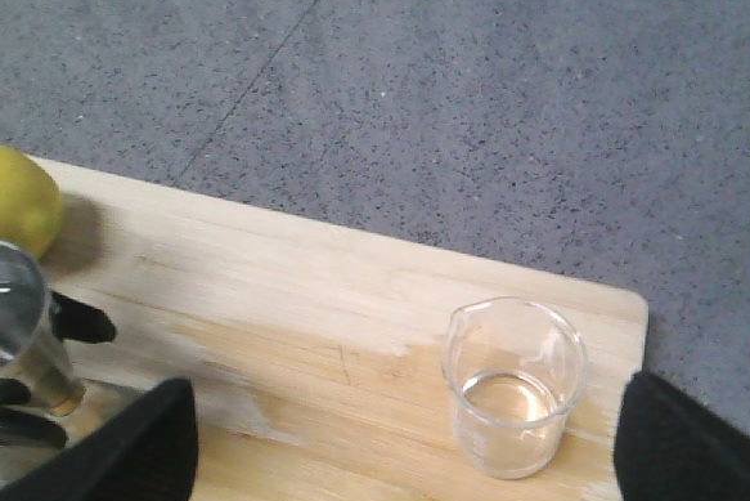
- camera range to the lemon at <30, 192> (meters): 0.290
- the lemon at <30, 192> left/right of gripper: left
